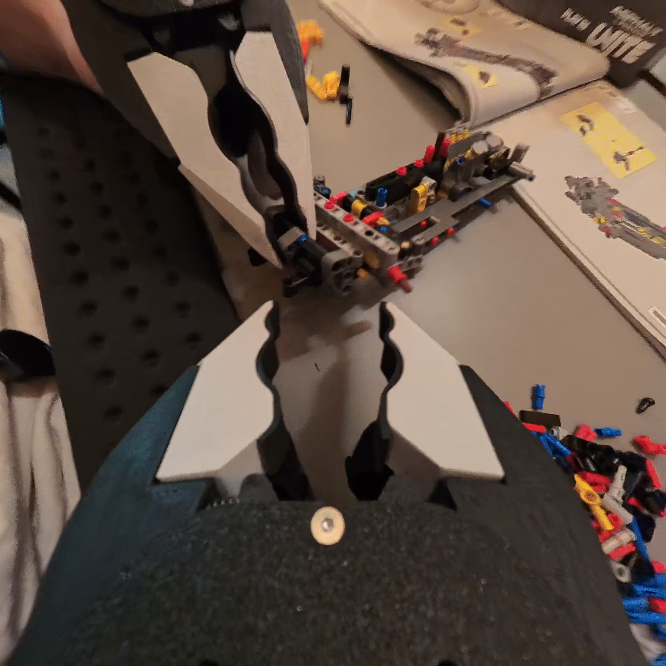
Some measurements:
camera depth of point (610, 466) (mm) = 166
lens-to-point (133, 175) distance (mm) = 194
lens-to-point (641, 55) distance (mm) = 278
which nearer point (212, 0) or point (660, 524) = point (212, 0)
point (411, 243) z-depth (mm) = 143
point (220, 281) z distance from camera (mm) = 184
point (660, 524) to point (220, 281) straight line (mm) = 303
